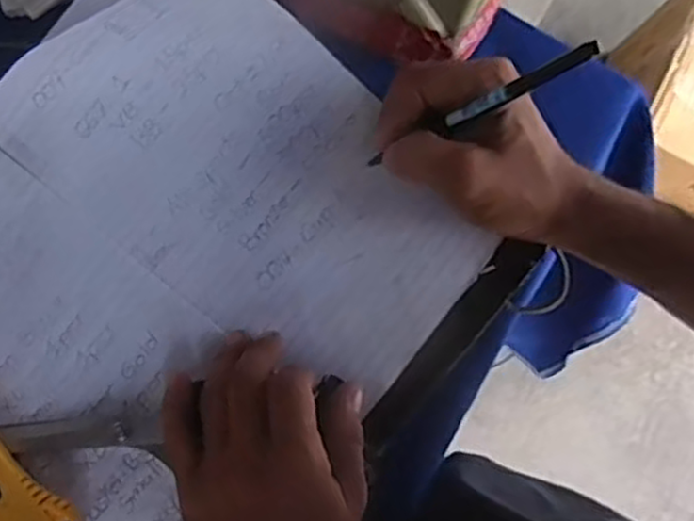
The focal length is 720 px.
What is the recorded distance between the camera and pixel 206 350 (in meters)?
0.39

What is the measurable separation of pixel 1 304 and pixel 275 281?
15.9cm

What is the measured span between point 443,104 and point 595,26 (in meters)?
1.41

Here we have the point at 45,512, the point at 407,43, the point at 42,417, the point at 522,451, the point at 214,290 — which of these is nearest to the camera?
the point at 45,512

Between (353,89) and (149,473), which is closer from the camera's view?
(149,473)

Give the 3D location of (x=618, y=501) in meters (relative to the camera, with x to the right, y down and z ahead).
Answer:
(0.489, 0.453, 1.433)

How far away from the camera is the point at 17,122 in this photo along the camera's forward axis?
394 mm

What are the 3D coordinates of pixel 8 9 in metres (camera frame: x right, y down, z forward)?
(-0.217, -0.161, 0.439)

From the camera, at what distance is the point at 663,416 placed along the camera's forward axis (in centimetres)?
145.4

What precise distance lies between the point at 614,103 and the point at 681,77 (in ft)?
2.81

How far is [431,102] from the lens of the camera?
387 millimetres

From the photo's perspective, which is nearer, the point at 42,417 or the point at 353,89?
the point at 42,417

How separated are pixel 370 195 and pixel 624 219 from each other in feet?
0.43

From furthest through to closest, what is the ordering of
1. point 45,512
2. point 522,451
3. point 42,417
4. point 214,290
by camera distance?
point 522,451, point 214,290, point 42,417, point 45,512

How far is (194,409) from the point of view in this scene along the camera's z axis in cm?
36.6

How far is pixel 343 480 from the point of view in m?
0.36

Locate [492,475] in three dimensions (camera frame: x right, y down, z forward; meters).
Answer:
(0.096, 0.148, 0.512)

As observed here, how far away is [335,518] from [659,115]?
3.620ft

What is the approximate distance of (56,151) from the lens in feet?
1.31

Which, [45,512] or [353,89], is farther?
[353,89]

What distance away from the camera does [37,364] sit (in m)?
0.38

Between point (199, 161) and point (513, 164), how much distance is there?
17.0 cm

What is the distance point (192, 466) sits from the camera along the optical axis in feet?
1.16
